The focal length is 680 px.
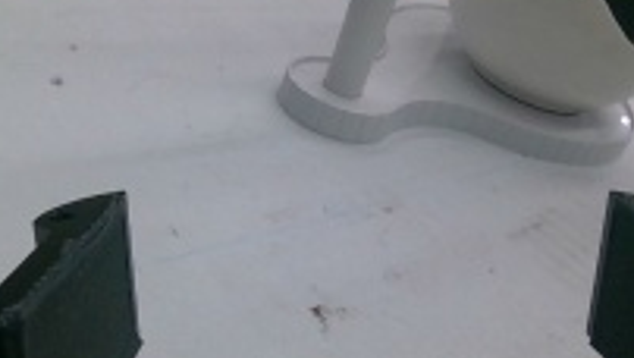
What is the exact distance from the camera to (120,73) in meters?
0.31

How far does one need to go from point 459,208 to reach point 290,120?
88 mm

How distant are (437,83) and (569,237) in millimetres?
114

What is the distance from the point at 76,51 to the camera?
31.8cm

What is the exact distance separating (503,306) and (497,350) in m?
0.03

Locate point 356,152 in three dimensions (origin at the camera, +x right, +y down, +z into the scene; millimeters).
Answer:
(18, -12, 319)

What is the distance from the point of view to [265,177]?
0.918 ft

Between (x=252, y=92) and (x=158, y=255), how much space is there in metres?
0.13

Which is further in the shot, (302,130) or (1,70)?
(302,130)

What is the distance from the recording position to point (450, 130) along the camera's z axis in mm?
368

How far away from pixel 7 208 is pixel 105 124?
0.07 meters

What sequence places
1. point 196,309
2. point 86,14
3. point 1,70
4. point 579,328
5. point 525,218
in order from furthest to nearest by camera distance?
point 86,14 > point 525,218 > point 1,70 > point 579,328 > point 196,309

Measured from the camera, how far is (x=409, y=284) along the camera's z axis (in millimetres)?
252

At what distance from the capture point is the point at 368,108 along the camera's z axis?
329mm

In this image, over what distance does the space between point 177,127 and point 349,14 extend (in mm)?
96

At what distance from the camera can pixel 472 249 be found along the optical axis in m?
0.28

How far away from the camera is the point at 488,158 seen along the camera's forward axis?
35.4cm

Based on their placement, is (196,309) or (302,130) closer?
(196,309)

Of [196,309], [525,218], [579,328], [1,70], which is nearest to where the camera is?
[196,309]

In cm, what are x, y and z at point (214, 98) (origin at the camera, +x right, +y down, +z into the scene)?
(-4.8, -3.7, 32.0)

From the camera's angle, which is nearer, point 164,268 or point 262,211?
point 164,268

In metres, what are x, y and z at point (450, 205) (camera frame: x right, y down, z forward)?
(0.059, 0.012, 0.305)

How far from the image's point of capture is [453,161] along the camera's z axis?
341 millimetres
